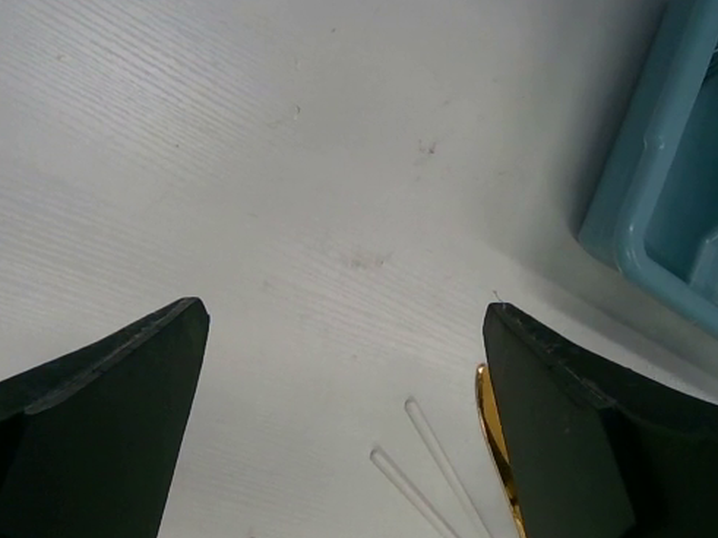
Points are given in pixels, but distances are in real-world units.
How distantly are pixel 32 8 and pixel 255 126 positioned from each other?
12.2 centimetres

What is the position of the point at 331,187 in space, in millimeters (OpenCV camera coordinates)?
(-17, -50, 349)

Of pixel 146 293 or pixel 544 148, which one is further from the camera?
pixel 544 148

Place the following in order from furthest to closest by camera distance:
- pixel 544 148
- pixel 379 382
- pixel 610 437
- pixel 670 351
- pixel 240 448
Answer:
pixel 670 351 > pixel 544 148 > pixel 379 382 > pixel 240 448 > pixel 610 437

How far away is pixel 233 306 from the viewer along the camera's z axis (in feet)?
1.083

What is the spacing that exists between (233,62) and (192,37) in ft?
0.081

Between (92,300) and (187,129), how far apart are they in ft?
0.340

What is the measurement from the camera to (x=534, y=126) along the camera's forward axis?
411 mm

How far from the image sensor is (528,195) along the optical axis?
1.361ft

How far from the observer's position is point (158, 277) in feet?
1.022

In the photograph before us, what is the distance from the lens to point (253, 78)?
0.322m

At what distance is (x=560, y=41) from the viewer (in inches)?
16.31

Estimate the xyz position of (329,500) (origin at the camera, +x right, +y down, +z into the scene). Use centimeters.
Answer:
(-1.9, 14.8, 36.9)

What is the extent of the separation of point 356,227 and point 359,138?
0.056 metres

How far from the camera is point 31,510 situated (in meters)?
0.076

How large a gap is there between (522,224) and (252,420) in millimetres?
231

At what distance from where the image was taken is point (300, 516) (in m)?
0.361

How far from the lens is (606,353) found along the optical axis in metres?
0.465

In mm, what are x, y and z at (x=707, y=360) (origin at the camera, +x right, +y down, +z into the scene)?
(322, 85, 523)

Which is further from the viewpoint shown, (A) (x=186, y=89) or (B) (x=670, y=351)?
(B) (x=670, y=351)

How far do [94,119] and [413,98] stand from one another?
0.190 metres

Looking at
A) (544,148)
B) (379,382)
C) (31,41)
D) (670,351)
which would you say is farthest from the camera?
(670,351)

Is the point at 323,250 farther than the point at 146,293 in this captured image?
Yes
